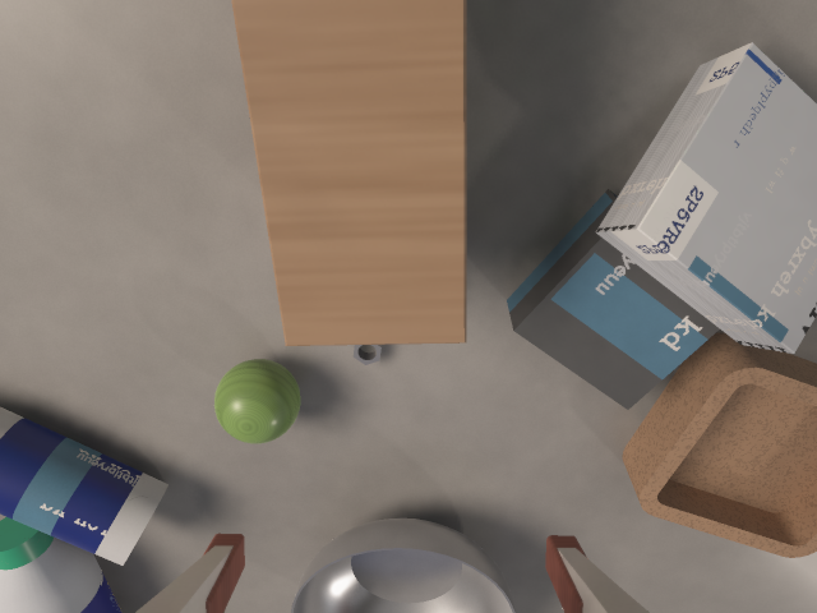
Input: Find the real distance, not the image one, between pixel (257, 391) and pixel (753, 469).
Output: 25.1 cm.
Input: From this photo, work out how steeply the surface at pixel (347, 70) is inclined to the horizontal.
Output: 0°.
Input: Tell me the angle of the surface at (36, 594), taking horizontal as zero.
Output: 42°.
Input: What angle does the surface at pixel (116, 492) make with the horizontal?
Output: 72°.
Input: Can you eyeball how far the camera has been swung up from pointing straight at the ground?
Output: 27°.
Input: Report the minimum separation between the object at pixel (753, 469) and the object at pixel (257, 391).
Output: 16.8 cm.
